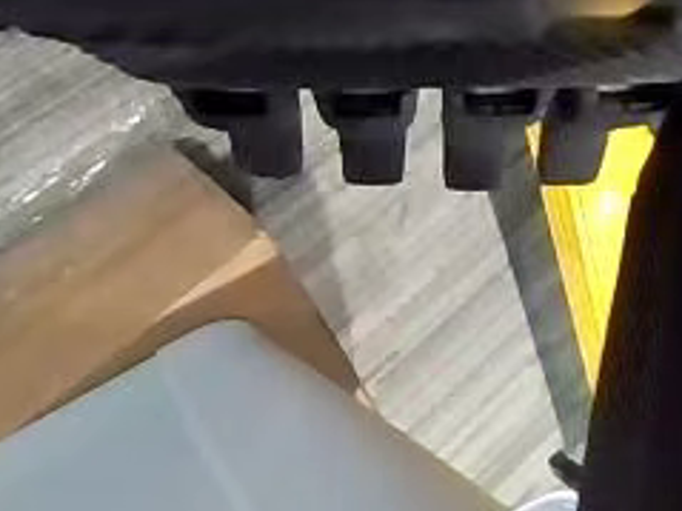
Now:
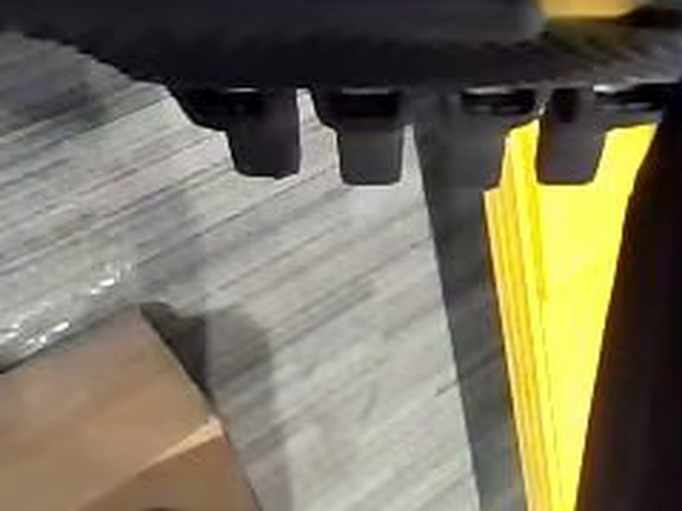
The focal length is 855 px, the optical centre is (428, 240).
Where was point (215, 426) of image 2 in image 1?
[265, 244]
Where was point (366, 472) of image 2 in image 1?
[411, 276]
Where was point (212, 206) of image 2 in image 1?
hidden
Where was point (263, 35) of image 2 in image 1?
on the gripper
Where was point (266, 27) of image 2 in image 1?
on the gripper
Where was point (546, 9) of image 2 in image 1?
on the gripper
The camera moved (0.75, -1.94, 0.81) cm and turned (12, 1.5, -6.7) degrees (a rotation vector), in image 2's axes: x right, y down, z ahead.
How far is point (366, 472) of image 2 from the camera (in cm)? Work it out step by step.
Match in image 1: (411, 276)
Lens distortion: small
Corrected for the turn = (411, 276) rotated by (-12, -1.5, 6.7) degrees = (373, 456)
Parallax in y = 456 − 472 = -16 px
Pixels from centre = 456 − 240 = 216 px
Depth = (focal length × move down − pixels from centre × move ahead) / parallax = (855 × (-1.94) − 216 × 0.81) / (-16) = (-1658.7 − 174.96) / (-16) = -1833.66 / (-16) = 114.6 cm
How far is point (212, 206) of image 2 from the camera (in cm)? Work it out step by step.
Match in image 1: hidden, so can't triangulate
Depth ≈ 81.7 cm
